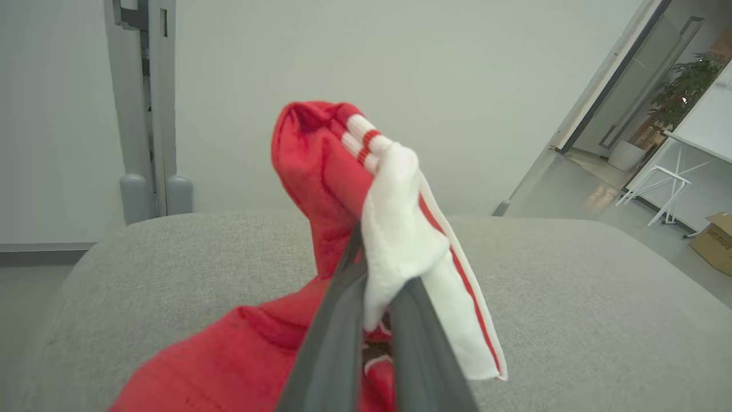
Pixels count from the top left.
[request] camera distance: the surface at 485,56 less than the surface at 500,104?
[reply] Yes
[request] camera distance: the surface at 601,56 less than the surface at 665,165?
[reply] Yes
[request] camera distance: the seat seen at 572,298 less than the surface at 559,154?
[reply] Yes
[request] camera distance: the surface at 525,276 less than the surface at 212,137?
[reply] Yes
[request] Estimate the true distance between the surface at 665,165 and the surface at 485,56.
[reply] 3.445m
